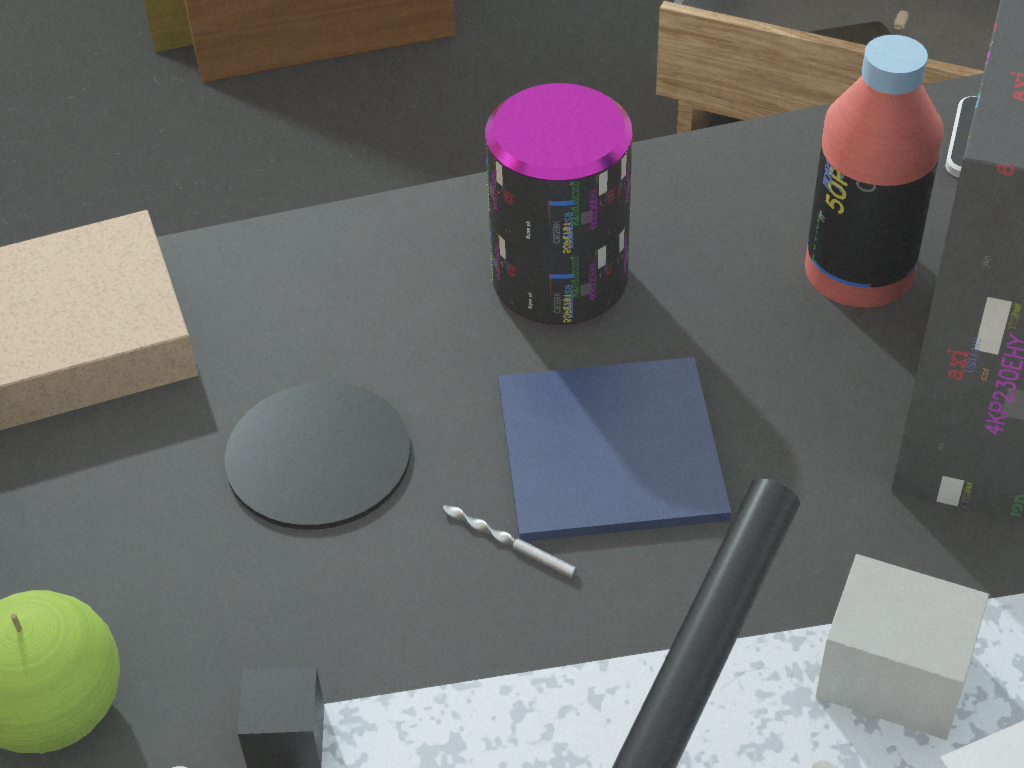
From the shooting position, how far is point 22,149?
7.108 ft

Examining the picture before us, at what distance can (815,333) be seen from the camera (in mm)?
923

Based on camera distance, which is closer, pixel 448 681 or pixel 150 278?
pixel 448 681

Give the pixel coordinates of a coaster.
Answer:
(317, 455)

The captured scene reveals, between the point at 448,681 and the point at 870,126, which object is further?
the point at 870,126

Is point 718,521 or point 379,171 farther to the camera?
point 379,171

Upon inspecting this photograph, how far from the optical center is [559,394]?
0.89 metres

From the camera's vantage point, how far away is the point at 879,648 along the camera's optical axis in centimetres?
73.6

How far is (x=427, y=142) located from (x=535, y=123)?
4.257 feet

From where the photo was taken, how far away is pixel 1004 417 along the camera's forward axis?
789 millimetres

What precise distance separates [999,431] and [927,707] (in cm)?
13.5

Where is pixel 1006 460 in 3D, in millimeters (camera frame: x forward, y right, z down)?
(809, 230, 36)

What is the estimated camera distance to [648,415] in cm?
87.9

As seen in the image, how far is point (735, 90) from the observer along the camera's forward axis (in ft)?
5.68

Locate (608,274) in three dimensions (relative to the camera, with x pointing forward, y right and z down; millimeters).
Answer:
(912, 51, -57)

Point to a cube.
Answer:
(281, 718)

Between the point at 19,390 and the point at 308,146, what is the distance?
51.69 inches

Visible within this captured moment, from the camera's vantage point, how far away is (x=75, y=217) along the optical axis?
208.0 cm

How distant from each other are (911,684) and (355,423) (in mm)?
308
